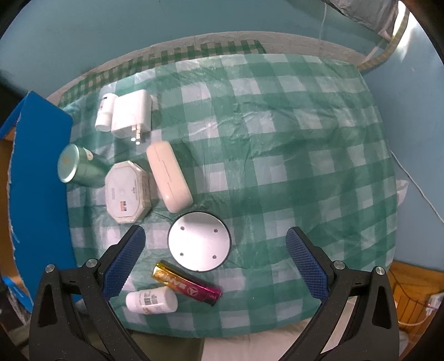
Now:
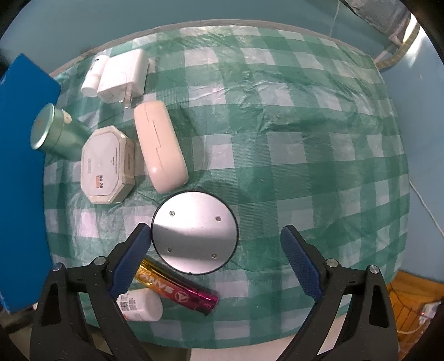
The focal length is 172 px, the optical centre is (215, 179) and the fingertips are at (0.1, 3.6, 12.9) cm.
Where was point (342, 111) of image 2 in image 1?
[323, 129]
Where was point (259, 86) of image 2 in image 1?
[246, 117]
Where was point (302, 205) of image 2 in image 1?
[285, 215]
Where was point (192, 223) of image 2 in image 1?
[197, 235]
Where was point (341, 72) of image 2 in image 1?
[323, 88]
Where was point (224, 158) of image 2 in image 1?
[220, 182]
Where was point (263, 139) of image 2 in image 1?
[250, 165]
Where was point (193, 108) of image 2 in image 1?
[193, 142]
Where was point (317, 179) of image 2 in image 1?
[297, 193]
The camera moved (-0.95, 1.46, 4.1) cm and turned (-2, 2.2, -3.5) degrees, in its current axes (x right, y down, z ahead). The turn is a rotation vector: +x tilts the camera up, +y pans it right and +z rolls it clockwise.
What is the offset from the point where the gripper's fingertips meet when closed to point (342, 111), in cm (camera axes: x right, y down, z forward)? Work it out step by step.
Same point in image 1: (323, 129)
Lens distortion: too large to triangulate
Estimated depth ≈ 14.3 cm
Right of the camera ≈ 14.5 cm
Down from the camera ≈ -7.7 cm
Offset = (right, down, depth) − fingertips = (14.5, -7.7, 14.3) − (0.1, 3.6, 12.9) = (14.4, -11.3, 1.4) cm
Between the fingers? no
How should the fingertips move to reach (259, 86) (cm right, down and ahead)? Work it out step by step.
Same point in image 1: (246, 117)
Lens distortion: too large to triangulate
Estimated depth ≈ 14.6 cm
Right of the camera ≈ 4.3 cm
Down from the camera ≈ -9.1 cm
Offset = (right, down, depth) − fingertips = (4.3, -9.1, 14.6) − (0.1, 3.6, 12.9) = (4.2, -12.7, 1.7) cm
Between the fingers? no
